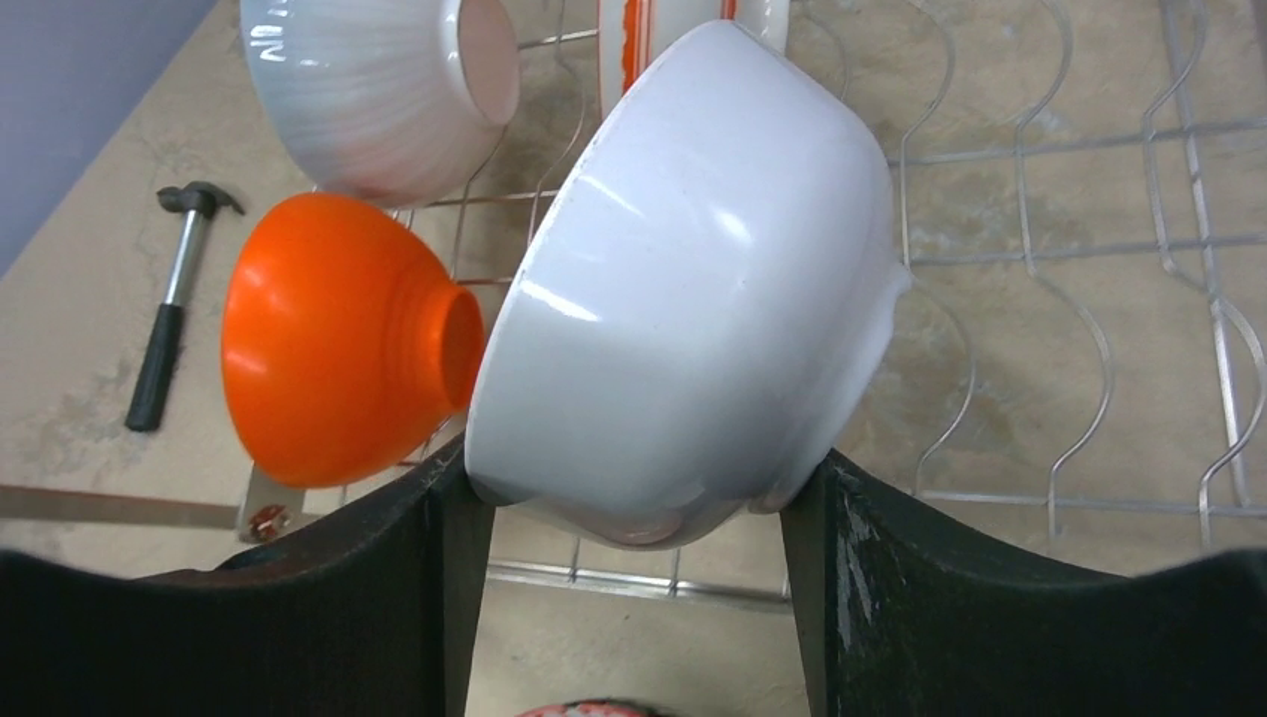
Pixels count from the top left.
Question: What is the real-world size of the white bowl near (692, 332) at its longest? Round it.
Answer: At full length, the white bowl near (692, 332) measures close to 9 cm.

